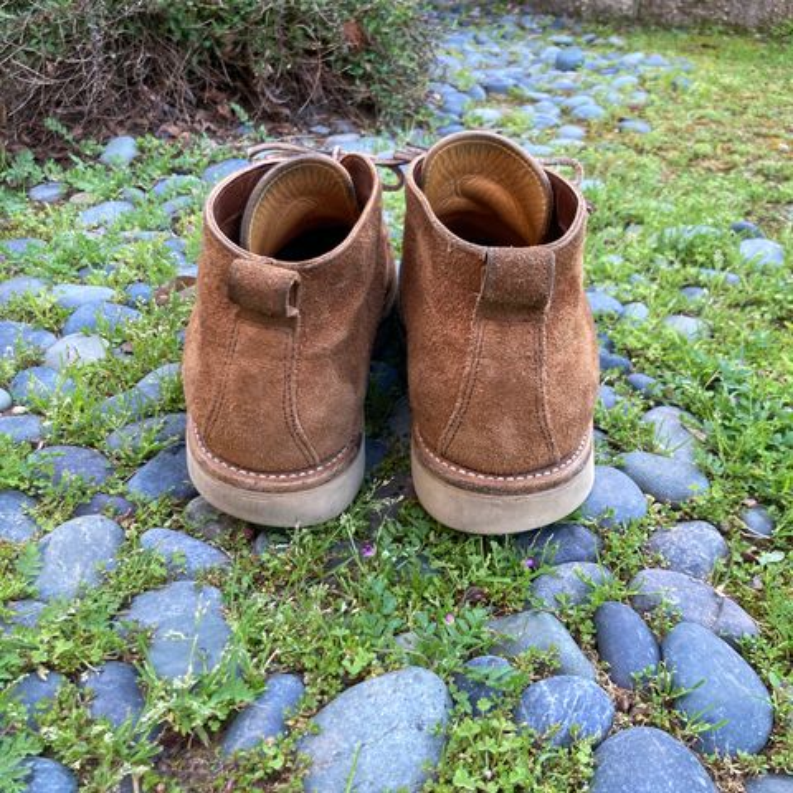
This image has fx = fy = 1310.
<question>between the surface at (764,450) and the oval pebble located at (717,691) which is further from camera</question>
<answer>The surface at (764,450).</answer>
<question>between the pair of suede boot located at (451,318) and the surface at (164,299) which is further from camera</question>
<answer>The surface at (164,299).</answer>
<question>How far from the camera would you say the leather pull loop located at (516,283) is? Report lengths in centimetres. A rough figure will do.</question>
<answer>55cm.</answer>
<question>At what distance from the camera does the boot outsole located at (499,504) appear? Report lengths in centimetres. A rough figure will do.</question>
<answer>57cm.</answer>
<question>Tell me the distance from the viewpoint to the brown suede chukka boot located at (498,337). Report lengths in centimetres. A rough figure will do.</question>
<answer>56cm.</answer>
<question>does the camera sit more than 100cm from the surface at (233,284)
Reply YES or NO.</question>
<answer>NO.</answer>
